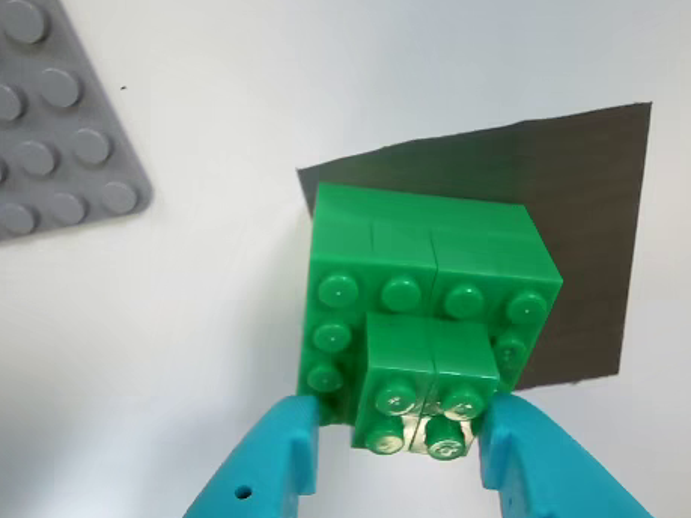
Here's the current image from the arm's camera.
1. From where this photo was taken, how far away is point (583,166) in m?
About 0.079 m.
2. Find the distance between point (511,169) and the camera. [m]
Maybe 0.079 m.
3. What is the distance between the camera and point (530,27) in m?
That's 0.069 m.
